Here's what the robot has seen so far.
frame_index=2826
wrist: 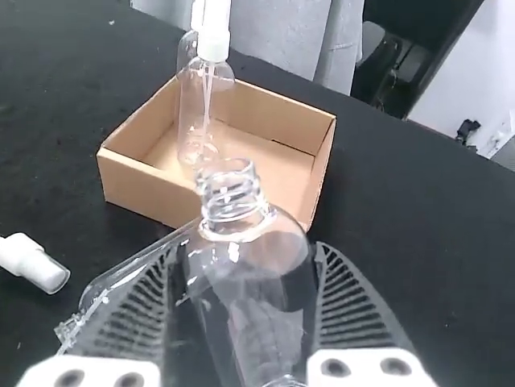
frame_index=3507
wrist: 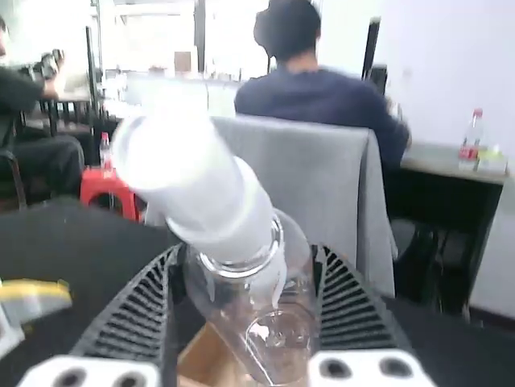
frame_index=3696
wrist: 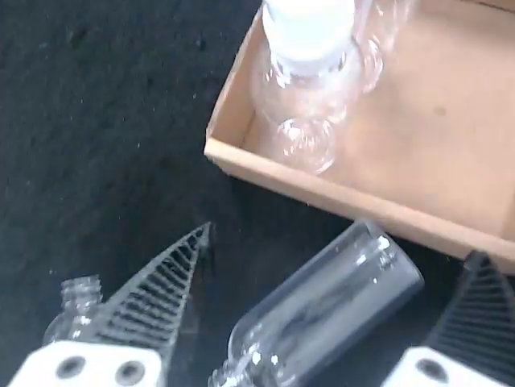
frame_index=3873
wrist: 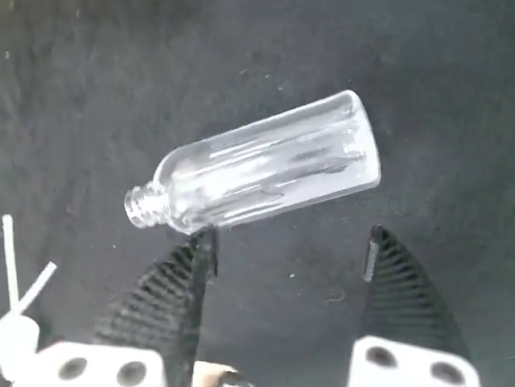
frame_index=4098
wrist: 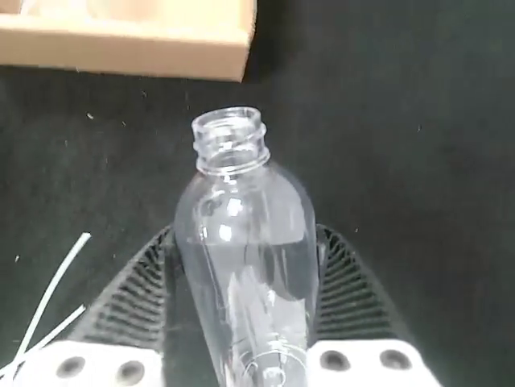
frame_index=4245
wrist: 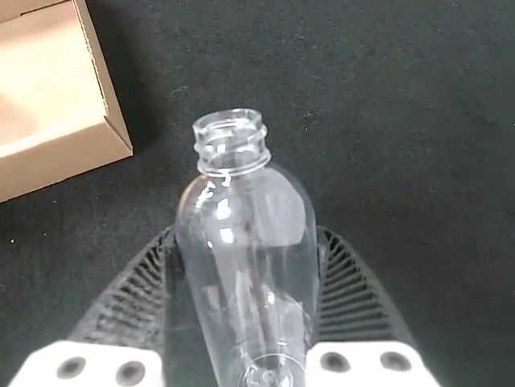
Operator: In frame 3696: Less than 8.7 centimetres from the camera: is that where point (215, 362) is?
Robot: Nope
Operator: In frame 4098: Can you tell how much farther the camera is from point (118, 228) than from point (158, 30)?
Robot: 4.1 centimetres
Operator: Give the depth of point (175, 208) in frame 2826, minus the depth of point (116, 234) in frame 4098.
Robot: 4.5 centimetres
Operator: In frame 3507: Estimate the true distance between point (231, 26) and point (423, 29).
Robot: 115.2 centimetres
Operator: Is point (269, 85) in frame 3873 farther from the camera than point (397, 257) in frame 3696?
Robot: Nope
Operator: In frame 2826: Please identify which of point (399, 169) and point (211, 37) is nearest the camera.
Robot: Point (211, 37)
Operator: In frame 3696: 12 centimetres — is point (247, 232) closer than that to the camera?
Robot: Nope
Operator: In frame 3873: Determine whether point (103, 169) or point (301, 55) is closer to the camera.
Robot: Point (301, 55)
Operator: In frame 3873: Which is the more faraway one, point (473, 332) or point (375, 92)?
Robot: Point (473, 332)
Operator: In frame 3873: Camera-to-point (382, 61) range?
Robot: 15.9 centimetres
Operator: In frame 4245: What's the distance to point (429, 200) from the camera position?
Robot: 23.6 centimetres
